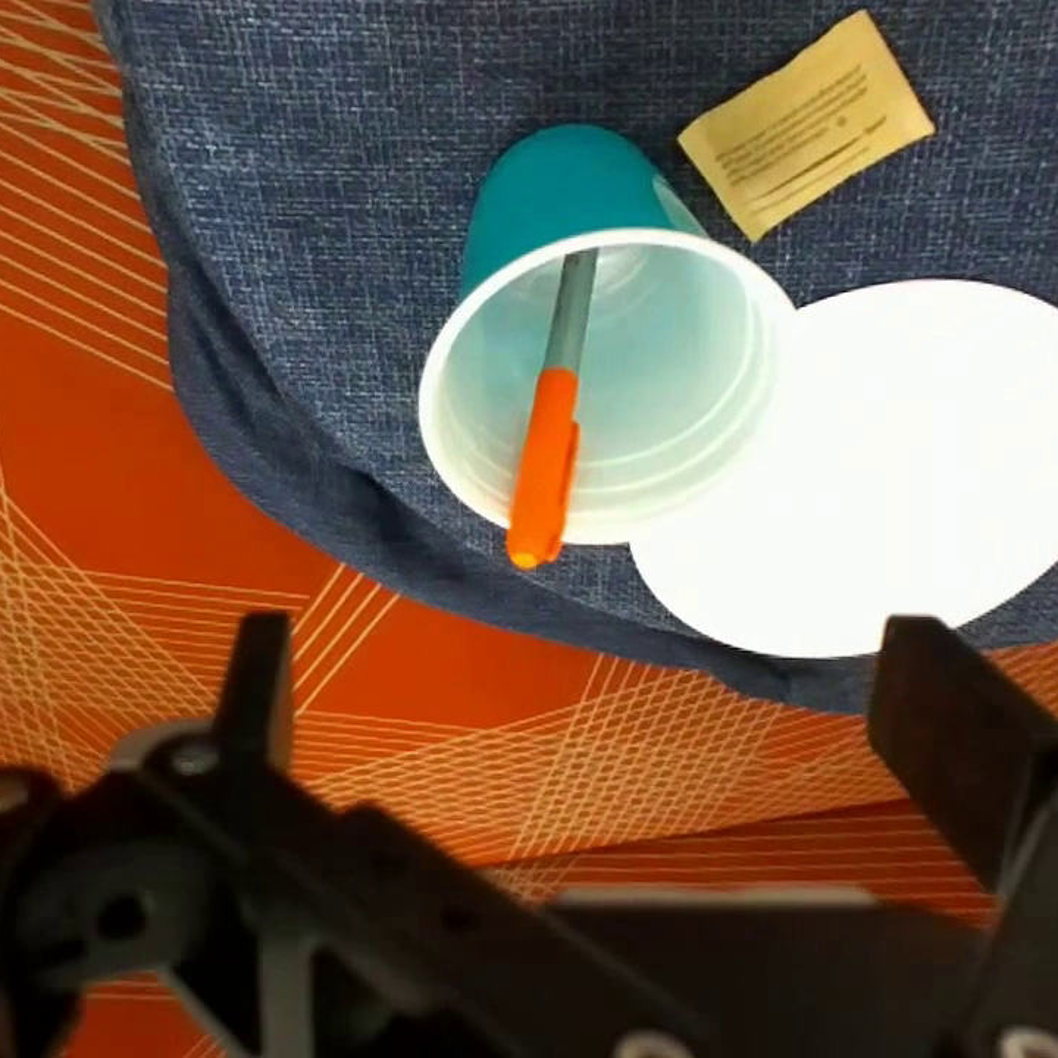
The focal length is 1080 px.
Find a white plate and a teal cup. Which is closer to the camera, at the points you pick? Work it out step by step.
White plate: at (920, 482), depth ~ 44.1 cm
Teal cup: at (692, 313), depth ~ 32.1 cm
Comparison: 32.1 < 44.1
Answer: teal cup
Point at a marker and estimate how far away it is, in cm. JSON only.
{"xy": [548, 460], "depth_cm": 29.8}
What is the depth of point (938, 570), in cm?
47.0
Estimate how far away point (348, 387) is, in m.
0.410
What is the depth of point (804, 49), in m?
0.334
